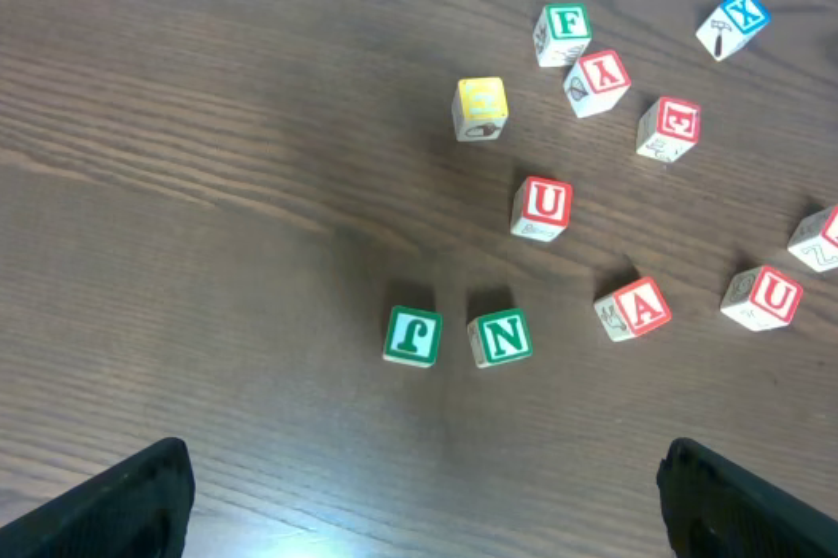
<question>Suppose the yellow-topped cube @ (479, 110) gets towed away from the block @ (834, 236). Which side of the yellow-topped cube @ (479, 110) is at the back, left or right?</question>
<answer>right</answer>
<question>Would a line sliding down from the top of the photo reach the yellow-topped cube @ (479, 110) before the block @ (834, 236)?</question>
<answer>yes</answer>
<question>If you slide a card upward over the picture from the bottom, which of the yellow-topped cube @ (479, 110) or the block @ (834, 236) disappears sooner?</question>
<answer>the block</answer>
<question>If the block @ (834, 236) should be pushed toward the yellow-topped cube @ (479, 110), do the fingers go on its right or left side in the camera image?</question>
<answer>right</answer>
